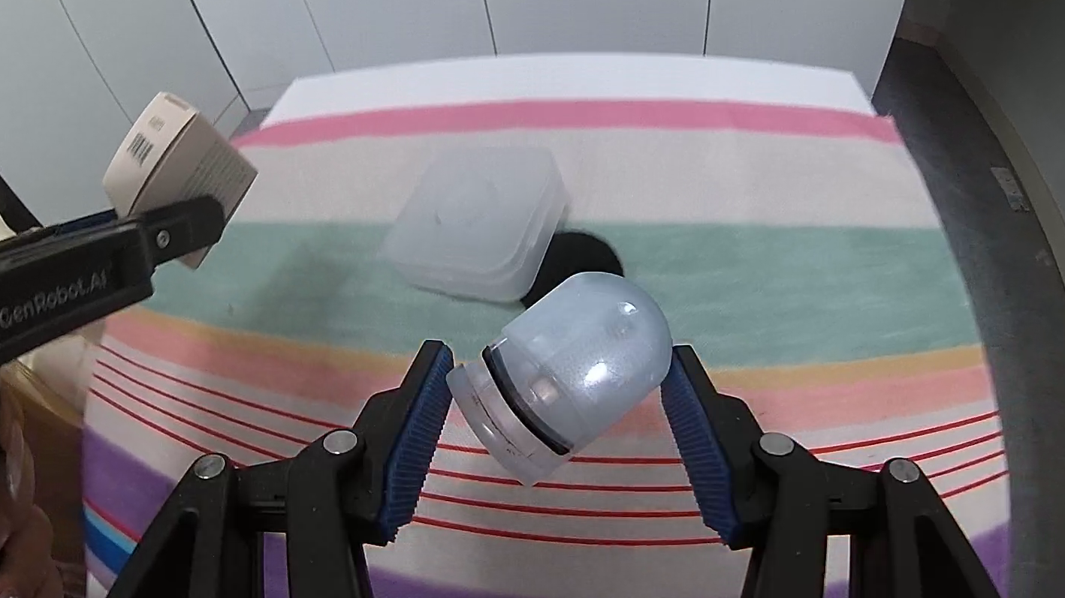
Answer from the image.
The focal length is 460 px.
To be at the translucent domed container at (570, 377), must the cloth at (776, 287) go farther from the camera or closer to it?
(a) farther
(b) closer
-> b
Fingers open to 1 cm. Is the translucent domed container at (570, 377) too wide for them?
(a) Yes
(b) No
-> a
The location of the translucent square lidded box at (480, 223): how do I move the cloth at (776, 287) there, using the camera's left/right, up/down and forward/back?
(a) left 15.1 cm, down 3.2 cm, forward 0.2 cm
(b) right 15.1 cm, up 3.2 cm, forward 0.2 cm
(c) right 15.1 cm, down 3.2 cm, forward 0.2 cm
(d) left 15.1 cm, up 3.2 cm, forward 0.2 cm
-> d
